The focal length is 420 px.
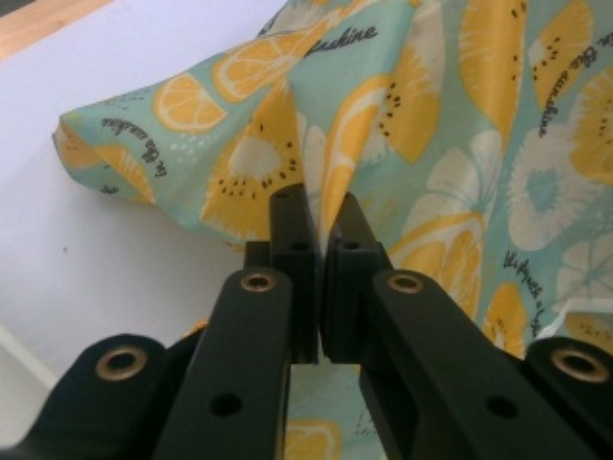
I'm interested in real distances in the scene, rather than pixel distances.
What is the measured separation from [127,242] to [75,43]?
162 mm

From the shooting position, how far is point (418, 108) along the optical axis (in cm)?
11.6

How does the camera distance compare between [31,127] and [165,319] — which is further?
[31,127]

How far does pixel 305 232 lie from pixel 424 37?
63mm

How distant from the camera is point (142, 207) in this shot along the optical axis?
0.225m

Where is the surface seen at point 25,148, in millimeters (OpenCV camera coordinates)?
(-161, -47, 228)

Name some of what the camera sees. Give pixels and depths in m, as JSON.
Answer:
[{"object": "cloth", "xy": [410, 144], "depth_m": 0.119}]

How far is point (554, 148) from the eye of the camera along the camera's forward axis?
0.151 meters

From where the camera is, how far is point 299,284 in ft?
0.285

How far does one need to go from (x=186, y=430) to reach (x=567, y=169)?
0.162 metres

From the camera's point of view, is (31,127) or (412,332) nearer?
(412,332)

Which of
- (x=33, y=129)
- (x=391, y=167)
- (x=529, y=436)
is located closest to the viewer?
(x=529, y=436)

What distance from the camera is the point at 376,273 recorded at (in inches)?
3.19

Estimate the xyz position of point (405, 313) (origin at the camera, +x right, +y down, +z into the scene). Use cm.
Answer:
(1.6, 1.4, 7.0)

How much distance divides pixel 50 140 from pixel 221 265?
0.416 ft

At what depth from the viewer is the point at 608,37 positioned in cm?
14.2

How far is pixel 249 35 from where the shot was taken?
0.312m

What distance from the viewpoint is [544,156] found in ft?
0.500
